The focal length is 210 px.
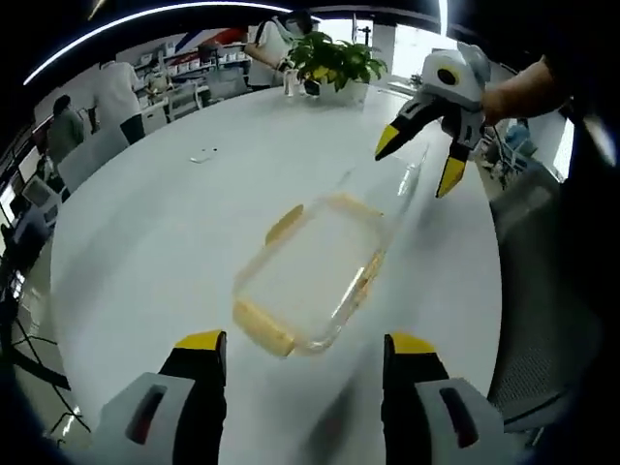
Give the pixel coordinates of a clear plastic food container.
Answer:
(314, 277)

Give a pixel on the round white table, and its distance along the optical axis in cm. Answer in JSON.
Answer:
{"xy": [144, 252], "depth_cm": 21.9}

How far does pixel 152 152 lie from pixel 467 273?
2.616 feet

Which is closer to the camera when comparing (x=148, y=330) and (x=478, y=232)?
(x=148, y=330)

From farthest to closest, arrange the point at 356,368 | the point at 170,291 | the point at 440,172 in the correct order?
1. the point at 440,172
2. the point at 170,291
3. the point at 356,368

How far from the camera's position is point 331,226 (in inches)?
9.81

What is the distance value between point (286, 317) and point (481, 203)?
42.2 centimetres

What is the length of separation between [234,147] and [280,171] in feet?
0.547

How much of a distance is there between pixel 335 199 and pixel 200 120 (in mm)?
703

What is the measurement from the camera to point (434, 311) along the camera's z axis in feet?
0.573

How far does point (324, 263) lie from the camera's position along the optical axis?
21.4 cm

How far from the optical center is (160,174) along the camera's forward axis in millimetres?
354

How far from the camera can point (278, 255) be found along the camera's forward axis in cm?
22.0

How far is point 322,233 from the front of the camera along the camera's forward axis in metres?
0.241

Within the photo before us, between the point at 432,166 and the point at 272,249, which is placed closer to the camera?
the point at 272,249

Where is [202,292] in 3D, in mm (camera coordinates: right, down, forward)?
(-109, 55, 189)

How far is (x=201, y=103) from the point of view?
7.082 feet

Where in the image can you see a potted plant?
[334, 63]

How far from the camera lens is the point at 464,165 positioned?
0.527 feet

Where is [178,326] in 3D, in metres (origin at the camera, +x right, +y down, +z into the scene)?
(-0.129, 0.087, 0.162)
